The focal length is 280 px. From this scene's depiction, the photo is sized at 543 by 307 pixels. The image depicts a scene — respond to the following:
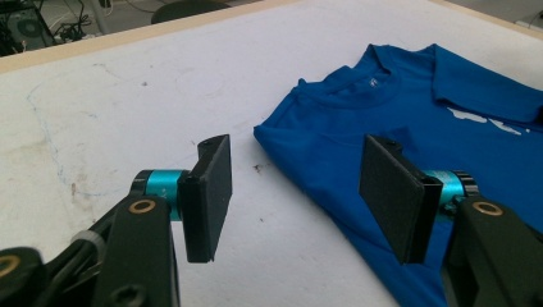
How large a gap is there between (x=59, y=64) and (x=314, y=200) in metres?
0.303

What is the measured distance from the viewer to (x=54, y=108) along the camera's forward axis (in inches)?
9.71

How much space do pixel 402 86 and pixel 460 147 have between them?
91mm

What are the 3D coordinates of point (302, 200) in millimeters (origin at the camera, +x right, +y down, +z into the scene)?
(22, 33, 196)

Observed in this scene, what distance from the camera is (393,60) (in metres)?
0.323

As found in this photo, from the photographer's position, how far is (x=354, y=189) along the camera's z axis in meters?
0.200

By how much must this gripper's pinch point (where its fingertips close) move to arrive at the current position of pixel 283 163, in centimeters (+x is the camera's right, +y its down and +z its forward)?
(-0.1, 0.5, 8.6)

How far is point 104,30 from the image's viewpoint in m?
1.491

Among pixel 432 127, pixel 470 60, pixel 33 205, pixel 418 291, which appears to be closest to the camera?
pixel 418 291

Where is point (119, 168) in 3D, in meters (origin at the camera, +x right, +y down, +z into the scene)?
(-0.113, 0.011, 0.205)

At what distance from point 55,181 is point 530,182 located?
14.08 inches

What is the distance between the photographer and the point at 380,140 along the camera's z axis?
9.9cm

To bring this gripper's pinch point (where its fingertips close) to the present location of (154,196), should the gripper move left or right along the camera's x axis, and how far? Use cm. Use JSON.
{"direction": "left", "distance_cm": 4.0}

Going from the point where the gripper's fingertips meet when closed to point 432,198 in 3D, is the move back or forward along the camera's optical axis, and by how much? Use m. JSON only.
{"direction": "back", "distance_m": 0.039}

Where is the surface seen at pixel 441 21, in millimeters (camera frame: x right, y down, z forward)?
(271, -212, 441)

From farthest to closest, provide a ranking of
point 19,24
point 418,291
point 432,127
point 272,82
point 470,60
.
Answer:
1. point 19,24
2. point 470,60
3. point 272,82
4. point 432,127
5. point 418,291

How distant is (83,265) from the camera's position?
61 millimetres

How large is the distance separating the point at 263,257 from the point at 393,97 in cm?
20.9

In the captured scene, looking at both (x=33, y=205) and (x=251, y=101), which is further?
(x=251, y=101)

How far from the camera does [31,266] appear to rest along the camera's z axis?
0.052 metres

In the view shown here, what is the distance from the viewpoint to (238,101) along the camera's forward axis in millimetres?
267

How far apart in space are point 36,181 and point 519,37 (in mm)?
610

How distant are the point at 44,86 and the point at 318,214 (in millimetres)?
284

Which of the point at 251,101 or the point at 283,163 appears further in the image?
the point at 251,101

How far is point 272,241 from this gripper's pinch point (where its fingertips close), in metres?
0.082

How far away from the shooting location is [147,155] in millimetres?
215
